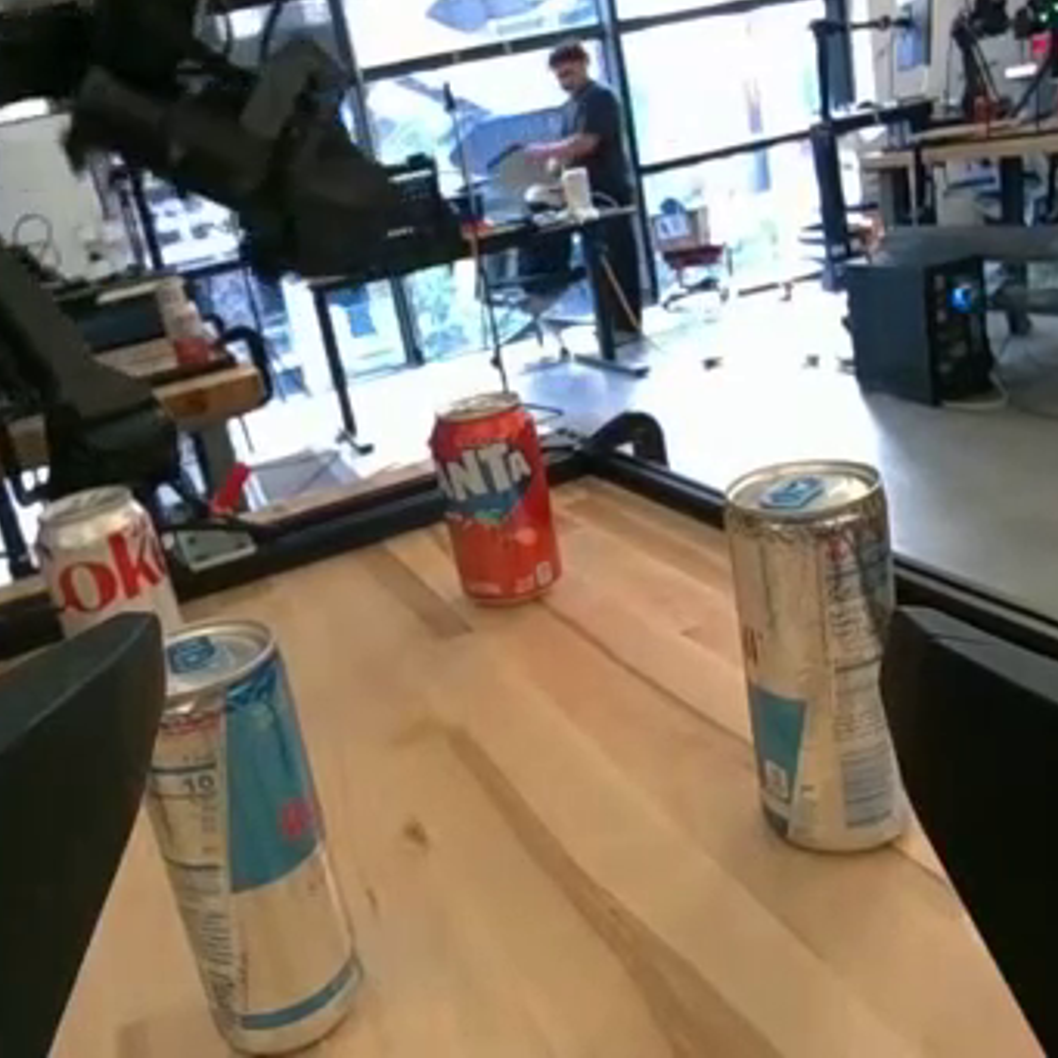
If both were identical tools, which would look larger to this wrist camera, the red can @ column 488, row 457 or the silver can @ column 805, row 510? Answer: the silver can
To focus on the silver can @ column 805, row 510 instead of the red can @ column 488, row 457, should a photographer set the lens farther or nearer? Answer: nearer
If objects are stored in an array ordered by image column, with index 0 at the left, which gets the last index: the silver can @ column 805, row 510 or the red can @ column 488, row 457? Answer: the silver can
